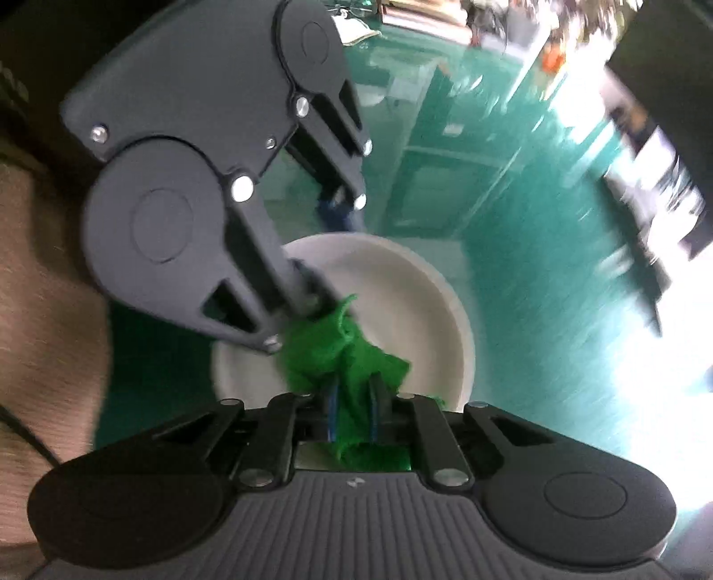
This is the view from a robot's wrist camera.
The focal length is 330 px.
Input: So which is further, the spot at pixel (505, 292) or the spot at pixel (453, 150)?
Output: spot at pixel (453, 150)
Input: Does the spot at pixel (540, 185) fall at a range of less than 700 mm from the camera? True or false?
Output: true
Input: Depth to the spot at pixel (556, 180), please. Report lengths in mm. Number only.
Output: 298
Input: How much distance separates the camera from the spot at pixel (308, 216) in mm? Number only.
Output: 233
Input: Need depth of the spot at pixel (412, 244) from the camera. Report lengths in mm. Number only.
Output: 237
Input: How far into the scene is the spot at pixel (605, 364), counting from the camera in mm? Number only.
Output: 227
